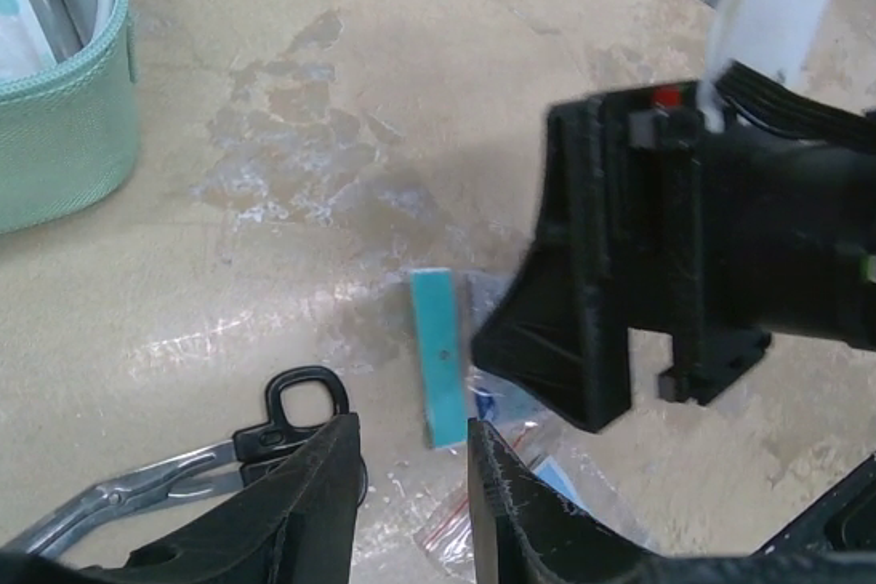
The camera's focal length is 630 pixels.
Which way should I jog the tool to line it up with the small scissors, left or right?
left
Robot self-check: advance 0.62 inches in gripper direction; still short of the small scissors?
yes
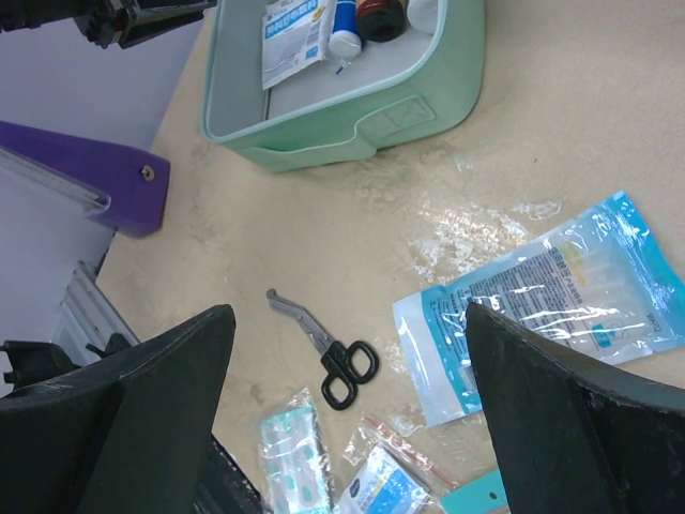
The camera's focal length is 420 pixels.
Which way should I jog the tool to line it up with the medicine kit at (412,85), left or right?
right
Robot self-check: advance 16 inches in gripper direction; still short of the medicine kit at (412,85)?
no
